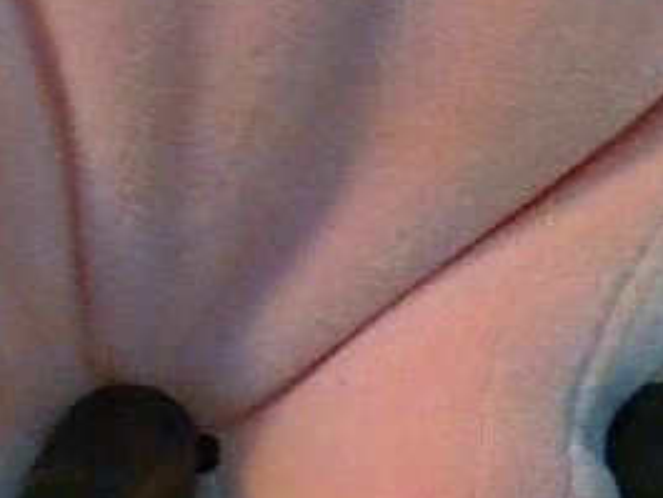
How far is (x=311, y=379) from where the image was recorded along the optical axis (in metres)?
0.094

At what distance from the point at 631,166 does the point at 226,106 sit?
3.3cm

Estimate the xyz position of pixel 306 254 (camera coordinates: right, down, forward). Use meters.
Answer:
(-0.002, 0.001, 0.087)

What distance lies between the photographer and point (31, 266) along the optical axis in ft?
0.268

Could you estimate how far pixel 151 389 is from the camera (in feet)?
0.307

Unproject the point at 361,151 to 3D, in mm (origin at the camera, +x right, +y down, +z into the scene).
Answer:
(2, -7, 82)

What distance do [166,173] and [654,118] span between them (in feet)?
0.130

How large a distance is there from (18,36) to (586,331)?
0.049 metres

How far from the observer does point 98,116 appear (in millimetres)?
76

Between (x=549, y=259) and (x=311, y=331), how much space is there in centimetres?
2.2

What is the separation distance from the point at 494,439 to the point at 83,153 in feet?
0.127

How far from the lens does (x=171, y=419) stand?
0.091m

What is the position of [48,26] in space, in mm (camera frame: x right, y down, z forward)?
(-20, -15, 73)

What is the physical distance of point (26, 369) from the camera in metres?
0.085

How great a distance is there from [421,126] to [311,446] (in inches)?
1.19

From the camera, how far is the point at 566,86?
0.265ft

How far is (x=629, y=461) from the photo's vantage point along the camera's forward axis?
0.085 metres

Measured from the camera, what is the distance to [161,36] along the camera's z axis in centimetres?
7.4
